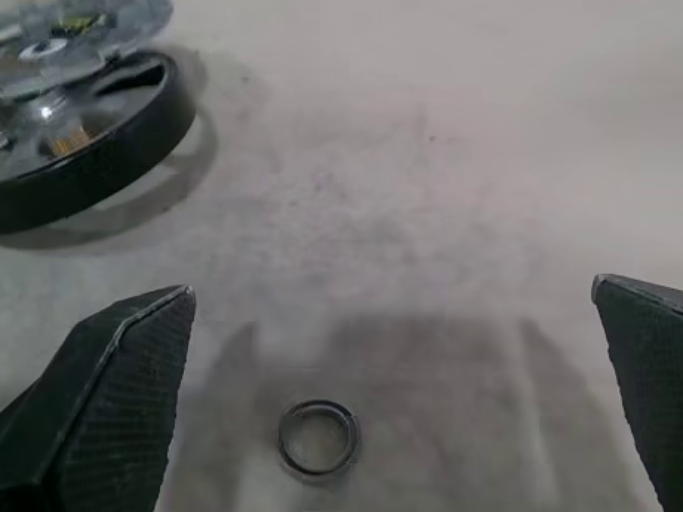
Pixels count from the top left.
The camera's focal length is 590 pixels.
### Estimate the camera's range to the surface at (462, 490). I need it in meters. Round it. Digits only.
0.13

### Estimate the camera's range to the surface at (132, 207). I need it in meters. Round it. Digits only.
0.19

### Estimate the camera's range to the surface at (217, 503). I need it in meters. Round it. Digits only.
0.13

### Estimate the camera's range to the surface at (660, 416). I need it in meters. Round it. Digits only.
0.08

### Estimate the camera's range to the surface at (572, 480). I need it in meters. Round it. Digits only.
0.13

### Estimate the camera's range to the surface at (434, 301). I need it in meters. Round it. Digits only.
0.17

